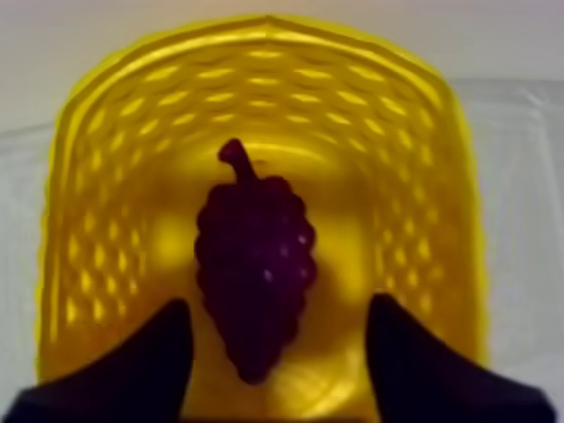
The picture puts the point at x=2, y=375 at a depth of 23.4 cm.
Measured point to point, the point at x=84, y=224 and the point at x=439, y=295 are 16.8 cm apart.
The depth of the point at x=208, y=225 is 22.2 cm.
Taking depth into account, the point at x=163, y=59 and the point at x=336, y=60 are 8.1 cm apart.
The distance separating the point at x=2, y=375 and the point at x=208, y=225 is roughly 18.1 cm.
